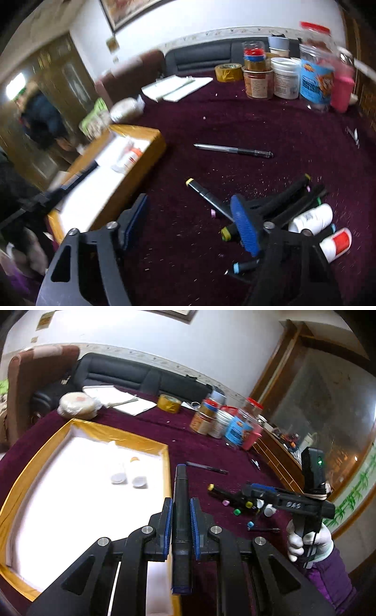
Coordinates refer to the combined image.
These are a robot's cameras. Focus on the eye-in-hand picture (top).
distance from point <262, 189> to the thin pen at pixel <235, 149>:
86 mm
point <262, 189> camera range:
183 mm
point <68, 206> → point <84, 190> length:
73 mm
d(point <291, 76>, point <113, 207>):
480 mm
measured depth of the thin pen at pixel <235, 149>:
241 mm
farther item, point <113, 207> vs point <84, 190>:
point <84, 190>
